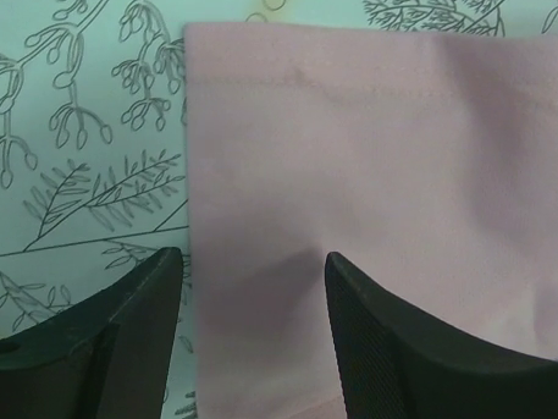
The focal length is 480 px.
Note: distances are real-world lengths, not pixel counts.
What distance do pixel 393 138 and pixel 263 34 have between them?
2.06 inches

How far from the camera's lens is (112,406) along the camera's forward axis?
8.0 cm

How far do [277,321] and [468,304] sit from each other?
68 mm

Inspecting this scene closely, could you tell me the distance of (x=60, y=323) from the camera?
8.6cm

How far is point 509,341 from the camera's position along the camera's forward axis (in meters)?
0.175

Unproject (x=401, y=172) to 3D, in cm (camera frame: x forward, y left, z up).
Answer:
(15.8, -3.9, 1.2)

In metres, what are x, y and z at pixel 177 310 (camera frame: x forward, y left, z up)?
(0.145, 0.031, -0.031)

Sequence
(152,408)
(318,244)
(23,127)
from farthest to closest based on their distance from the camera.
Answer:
(318,244) → (23,127) → (152,408)

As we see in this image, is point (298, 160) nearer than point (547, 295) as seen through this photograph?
Yes

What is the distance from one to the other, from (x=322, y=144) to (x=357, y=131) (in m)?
0.012

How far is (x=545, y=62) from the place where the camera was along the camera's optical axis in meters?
0.158

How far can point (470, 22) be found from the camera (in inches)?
5.95

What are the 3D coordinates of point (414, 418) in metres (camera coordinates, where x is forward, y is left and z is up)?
(0.066, -0.018, -0.028)

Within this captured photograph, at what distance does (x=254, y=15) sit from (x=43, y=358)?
4.39 inches

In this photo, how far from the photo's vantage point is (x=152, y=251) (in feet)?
0.491

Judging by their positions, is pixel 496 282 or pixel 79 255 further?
pixel 496 282

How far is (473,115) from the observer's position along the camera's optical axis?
0.158 metres

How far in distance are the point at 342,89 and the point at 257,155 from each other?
3.3 centimetres

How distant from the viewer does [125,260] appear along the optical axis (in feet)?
0.489

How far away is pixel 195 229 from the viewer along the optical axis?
151 mm

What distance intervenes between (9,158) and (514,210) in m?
0.164

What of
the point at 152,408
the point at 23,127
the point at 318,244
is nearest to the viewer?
the point at 152,408

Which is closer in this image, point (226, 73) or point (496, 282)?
point (226, 73)
